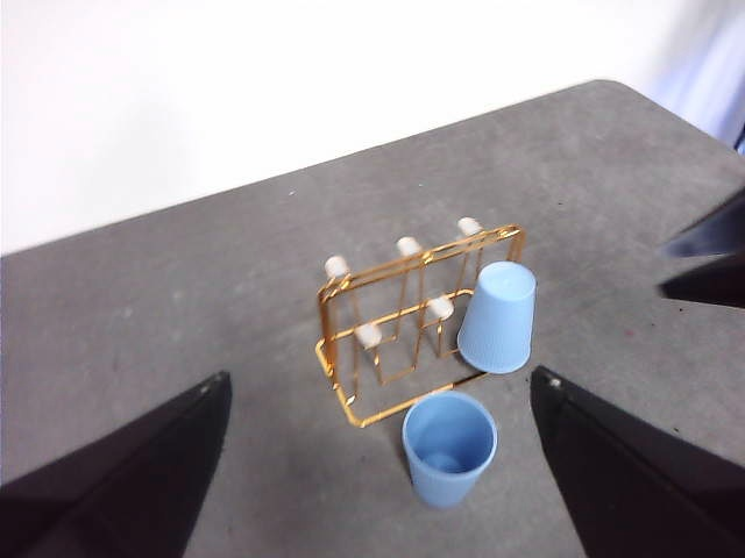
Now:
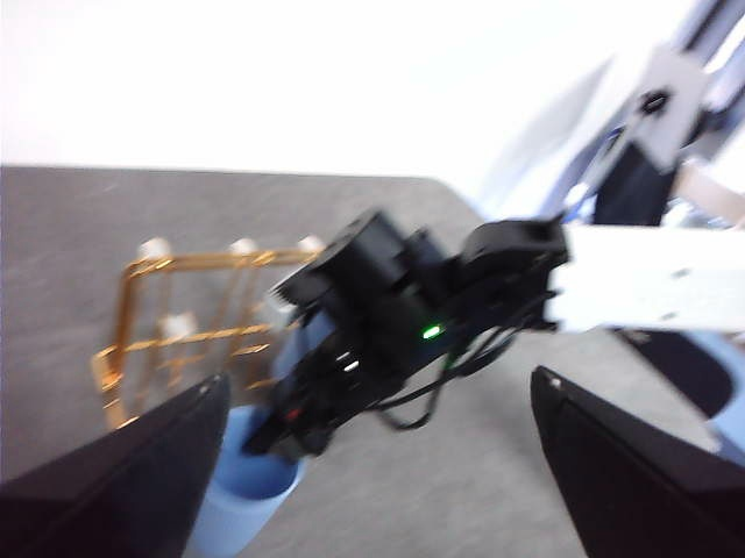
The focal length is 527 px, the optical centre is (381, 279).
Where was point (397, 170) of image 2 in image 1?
[554, 86]
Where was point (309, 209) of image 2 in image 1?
[466, 162]
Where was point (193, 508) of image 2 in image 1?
on the gripper
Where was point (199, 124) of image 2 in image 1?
[350, 110]
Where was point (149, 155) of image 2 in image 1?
[315, 151]
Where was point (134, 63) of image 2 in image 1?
[284, 77]
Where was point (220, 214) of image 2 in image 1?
[385, 191]
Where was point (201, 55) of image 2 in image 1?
[337, 47]
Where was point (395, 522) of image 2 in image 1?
hidden
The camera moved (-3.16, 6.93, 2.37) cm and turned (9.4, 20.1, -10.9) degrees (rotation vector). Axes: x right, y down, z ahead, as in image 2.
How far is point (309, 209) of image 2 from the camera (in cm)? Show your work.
In image 1: (466, 162)
Lens distortion: small
Without the rotation = (466, 162) rotated by (-9.4, -20.1, 10.9) degrees = (292, 251)
Disparity in y = 251 - 209 = 42 px
Pixels from centre = 251 - 279 = -28 px
Depth = (focal length × move down - pixels from centre × move ahead) / disparity = (527 × 6.93 - (-28) × 2.37) / 42 = (3652.11 - (-66.36)) / 42 = 3718.47 / 42 = 88.5 cm
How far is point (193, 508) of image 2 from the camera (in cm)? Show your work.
In image 1: it moves with the camera, so can't triangulate
Depth ≈ 11.2 cm
